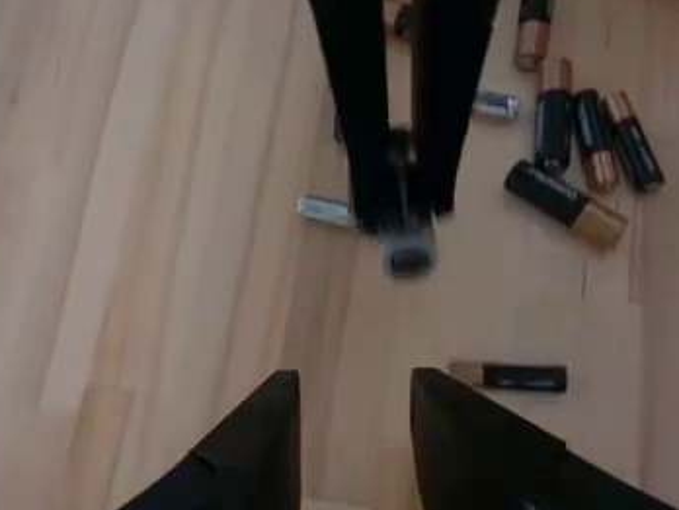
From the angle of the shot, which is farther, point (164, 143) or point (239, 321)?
point (164, 143)

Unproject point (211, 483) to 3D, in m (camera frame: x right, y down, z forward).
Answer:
(-0.014, 0.024, 0.065)

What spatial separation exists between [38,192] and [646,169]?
0.287 meters

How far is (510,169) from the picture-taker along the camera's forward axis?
0.276m

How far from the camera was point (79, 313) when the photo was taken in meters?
0.295

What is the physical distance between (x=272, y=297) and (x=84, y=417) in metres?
0.102

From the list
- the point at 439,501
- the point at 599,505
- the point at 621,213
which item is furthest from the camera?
the point at 621,213

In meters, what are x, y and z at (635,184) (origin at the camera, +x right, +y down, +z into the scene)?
(0.116, -0.027, 0.261)

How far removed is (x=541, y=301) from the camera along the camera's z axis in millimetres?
256

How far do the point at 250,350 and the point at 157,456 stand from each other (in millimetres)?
61

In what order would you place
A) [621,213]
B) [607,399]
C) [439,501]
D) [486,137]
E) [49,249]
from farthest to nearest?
[49,249] > [486,137] > [621,213] > [607,399] > [439,501]

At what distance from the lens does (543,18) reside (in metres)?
0.286

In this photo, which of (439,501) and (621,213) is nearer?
(439,501)

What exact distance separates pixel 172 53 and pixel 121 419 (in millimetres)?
191

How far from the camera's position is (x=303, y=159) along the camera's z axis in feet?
0.980

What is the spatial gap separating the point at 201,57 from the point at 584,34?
7.24 inches

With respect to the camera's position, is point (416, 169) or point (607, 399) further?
point (607, 399)

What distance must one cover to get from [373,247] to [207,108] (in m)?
0.116

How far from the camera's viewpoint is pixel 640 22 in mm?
288

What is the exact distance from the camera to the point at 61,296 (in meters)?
0.300

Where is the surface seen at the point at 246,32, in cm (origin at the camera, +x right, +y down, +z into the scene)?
(-4.9, -11.5, 33.1)

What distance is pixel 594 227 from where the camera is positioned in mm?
252

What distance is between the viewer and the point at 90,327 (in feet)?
0.957
